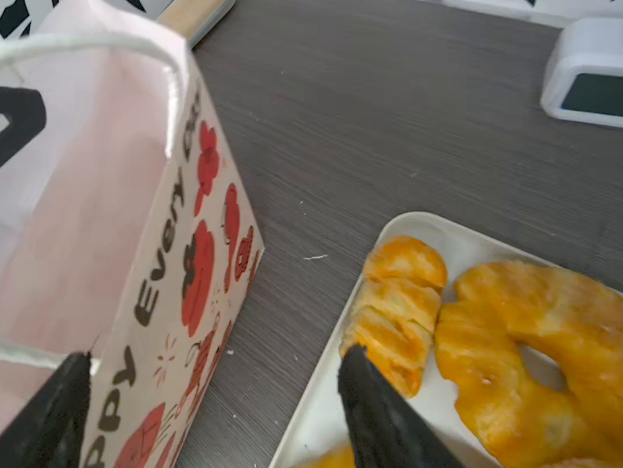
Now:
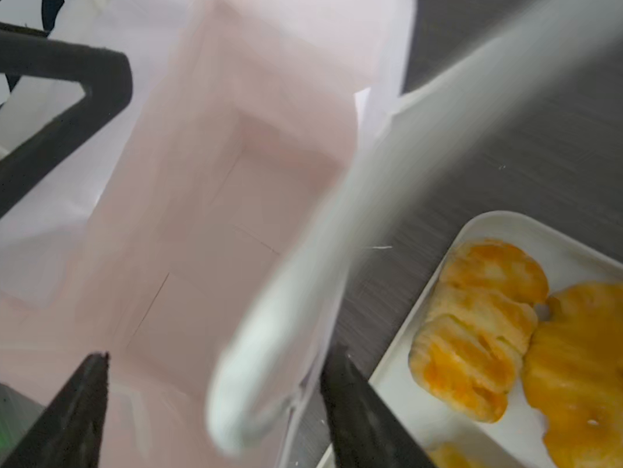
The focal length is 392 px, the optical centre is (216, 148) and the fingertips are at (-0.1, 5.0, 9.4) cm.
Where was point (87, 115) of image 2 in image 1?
[9, 139]
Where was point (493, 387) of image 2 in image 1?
[408, 364]
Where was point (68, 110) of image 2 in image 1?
out of view
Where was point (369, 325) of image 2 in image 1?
[311, 328]
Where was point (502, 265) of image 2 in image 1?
[408, 257]
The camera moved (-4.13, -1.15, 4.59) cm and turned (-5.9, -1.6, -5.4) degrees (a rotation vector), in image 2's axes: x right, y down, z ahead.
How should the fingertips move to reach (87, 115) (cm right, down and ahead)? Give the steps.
Match in image 1: (9, 139)
Lens distortion: small
Without the rotation = (9, 139) rotated by (5.9, 1.6, 5.4) degrees = (24, 80)
Parallax in x = 24 - 87 = -63 px
Pixels from centre = 24 - 216 = -192 px
Depth = (focal length * move right - pixels from centre * move ahead) / parallax = (392 * (-4.13) - (-192) * 4.59) / (-63) = (-1618.96 - (-881.28)) / (-63) = -737.68 / (-63) = 11.7 cm
Right of the camera = (x - centre x) * depth / focal length = (87 - 216) * 11.7 / 392 = -3.9 cm
Down from the camera = (y - centre y) * depth / focal length = (115 - 148) * 11.7 / 392 = -1.0 cm
Offset = (right, down, depth) - fingertips = (-3.9, -1.0, 11.7) - (-0.1, 5.0, 9.4) = (-3.8, -6.0, 2.3) cm
Between the fingers? no
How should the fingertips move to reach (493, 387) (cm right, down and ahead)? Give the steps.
Match in image 1: (408, 364)
Lens distortion: small
Without the rotation = (408, 364) rotated by (5.9, 1.6, 5.4) degrees = (393, 333)
Parallax in x = 393 - 493 = -100 px
Pixels from centre = 393 - 216 = 177 px
Depth = (focal length * move right - pixels from centre * move ahead) / parallax = (392 * (-4.13) - 177 * 4.59) / (-100) = (-1618.96 - 812.43) / (-100) = -2431.39 / (-100) = 24.3 cm
Right of the camera: about 17.3 cm
Down from the camera: about 13.9 cm
Offset = (right, down, depth) - fingertips = (17.3, 13.9, 24.3) - (-0.1, 5.0, 9.4) = (17.4, 8.9, 14.9) cm
Between the fingers? no
